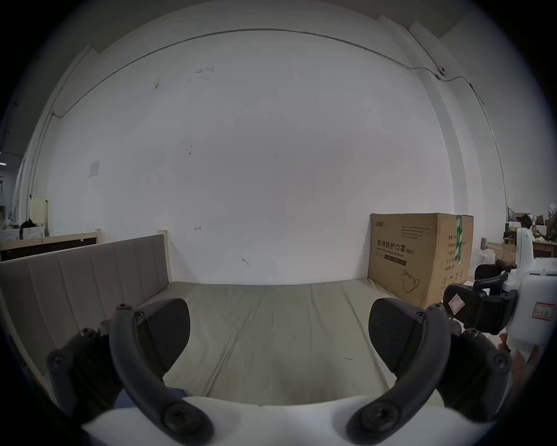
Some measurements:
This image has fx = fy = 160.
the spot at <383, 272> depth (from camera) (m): 0.945
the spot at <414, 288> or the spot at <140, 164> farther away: spot at <140, 164>
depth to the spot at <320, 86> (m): 1.056
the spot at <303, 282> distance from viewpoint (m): 1.106
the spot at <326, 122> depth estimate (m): 1.072
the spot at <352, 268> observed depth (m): 1.132
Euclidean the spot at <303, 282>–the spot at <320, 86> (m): 1.590
